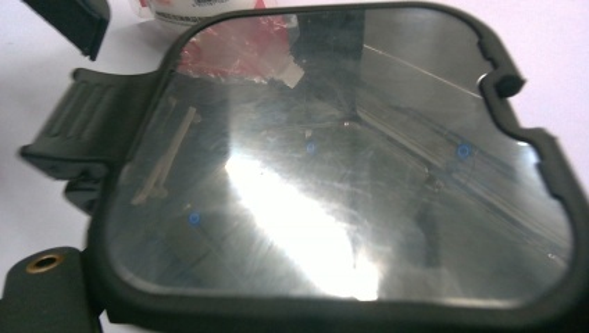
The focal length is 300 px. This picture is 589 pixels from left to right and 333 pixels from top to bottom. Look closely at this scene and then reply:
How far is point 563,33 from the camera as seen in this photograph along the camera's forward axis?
19.3 centimetres

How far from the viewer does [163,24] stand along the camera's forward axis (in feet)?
0.684

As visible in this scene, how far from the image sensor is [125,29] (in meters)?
0.240

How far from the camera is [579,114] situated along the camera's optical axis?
0.157 meters

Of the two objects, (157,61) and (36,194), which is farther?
(157,61)

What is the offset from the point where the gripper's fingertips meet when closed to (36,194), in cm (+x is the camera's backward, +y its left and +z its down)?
(-4.7, 14.6, 0.9)

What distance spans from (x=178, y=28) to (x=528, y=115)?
216 millimetres

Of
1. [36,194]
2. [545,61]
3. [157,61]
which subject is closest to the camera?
[36,194]

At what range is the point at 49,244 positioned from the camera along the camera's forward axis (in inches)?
5.62

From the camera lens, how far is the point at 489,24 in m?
0.205

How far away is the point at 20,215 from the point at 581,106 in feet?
0.979

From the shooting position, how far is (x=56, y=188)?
160 mm

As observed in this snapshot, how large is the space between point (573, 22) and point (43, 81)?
1.187ft

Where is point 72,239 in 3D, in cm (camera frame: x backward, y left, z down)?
(-14.3, 10.6, 3.5)

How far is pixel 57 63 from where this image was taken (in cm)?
22.1

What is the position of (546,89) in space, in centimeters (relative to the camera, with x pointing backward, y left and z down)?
(-16.9, -14.2, -4.3)

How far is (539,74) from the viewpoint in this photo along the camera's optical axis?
17.5 centimetres

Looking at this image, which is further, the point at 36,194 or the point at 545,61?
the point at 545,61

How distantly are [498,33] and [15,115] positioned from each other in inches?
12.60

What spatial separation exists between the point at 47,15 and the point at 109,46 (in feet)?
0.486

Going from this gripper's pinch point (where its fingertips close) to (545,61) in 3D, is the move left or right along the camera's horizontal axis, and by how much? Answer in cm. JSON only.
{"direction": "right", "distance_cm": 14.3}

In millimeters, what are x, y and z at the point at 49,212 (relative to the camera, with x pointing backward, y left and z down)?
(-153, 125, 24)

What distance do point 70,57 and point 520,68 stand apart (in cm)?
30.6

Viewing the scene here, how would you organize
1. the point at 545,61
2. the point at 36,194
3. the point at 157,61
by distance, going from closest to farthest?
the point at 36,194 < the point at 545,61 < the point at 157,61

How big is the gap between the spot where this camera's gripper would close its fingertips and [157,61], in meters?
0.166
